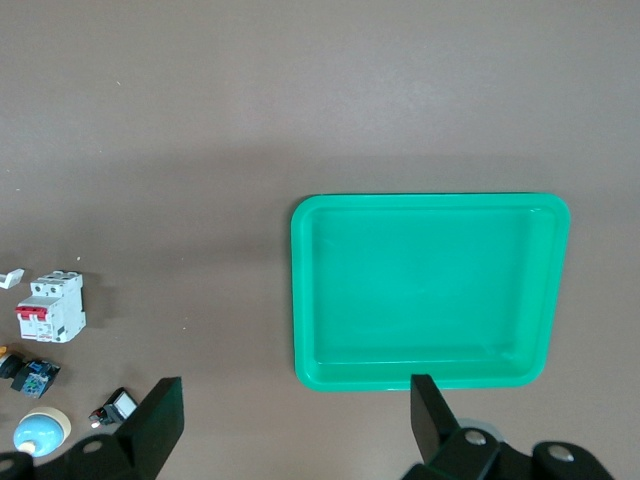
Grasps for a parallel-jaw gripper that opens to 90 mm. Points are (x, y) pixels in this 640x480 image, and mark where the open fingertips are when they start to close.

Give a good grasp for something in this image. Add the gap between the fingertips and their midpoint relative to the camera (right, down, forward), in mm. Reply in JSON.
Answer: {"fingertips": [[101, 398], [127, 418]], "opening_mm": 46, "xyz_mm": [-291, 234, 537]}

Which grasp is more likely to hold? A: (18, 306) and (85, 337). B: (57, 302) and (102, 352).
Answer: A

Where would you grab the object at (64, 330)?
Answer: [[23, 294], [70, 345]]

